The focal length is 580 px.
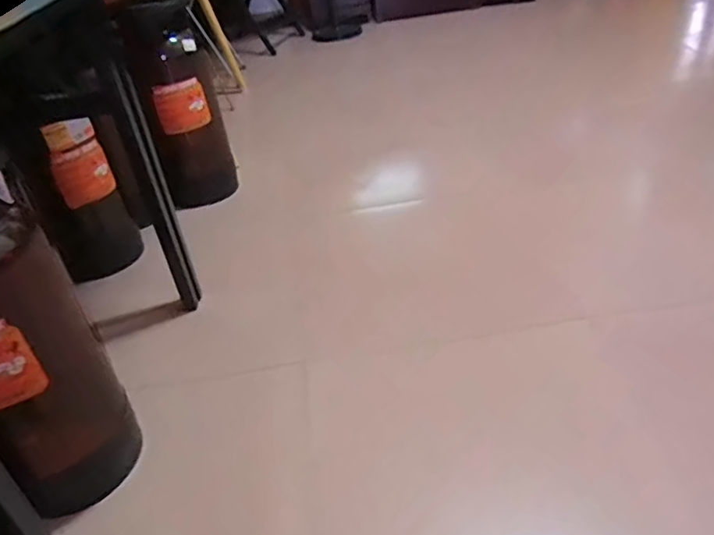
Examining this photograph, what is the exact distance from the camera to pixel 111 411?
0.932 m

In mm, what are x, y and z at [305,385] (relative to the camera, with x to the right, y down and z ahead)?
(-107, 245, 1193)

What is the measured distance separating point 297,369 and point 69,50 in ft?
2.385

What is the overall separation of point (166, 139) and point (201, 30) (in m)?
1.090

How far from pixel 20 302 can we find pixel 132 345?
511 millimetres

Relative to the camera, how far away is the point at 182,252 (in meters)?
1.281

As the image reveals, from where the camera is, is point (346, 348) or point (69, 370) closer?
point (69, 370)

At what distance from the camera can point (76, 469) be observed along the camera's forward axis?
35.20 inches

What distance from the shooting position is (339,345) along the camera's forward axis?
1.208 metres

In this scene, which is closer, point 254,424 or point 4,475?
point 4,475

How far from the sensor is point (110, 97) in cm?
103.9

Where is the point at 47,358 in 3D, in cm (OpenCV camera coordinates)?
(-46.4, 13.6, 85.7)

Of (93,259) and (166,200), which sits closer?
(166,200)

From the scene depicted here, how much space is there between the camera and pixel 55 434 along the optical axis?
868 mm

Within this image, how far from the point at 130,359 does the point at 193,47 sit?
0.829 metres

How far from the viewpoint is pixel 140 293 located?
1.289 meters

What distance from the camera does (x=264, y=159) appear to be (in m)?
2.685

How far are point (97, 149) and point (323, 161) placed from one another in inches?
61.84

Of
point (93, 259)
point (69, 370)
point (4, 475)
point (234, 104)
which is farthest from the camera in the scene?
point (234, 104)

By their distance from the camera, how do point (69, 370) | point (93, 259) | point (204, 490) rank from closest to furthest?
point (69, 370) < point (204, 490) < point (93, 259)

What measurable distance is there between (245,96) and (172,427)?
1.885m

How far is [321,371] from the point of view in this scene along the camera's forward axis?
3.959 ft

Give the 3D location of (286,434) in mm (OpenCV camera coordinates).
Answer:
(-146, 345, 1193)
